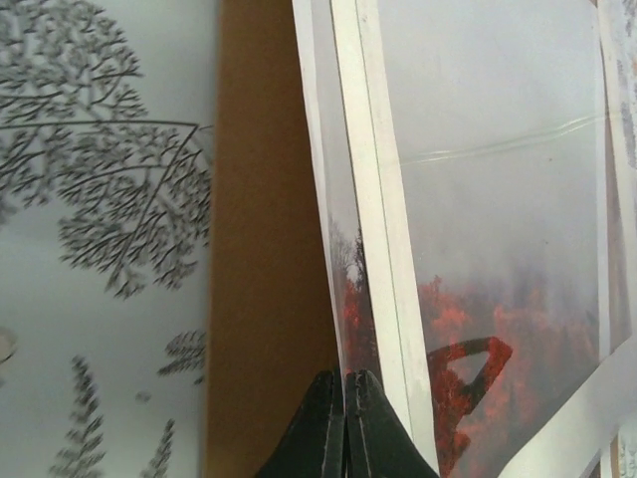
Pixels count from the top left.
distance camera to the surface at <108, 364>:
10.2cm
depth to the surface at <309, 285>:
13.5cm
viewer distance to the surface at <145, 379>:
10.7cm
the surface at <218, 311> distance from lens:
11.8cm
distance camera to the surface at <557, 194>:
24.2cm
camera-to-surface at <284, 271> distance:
13.0cm
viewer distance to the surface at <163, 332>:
11.0cm
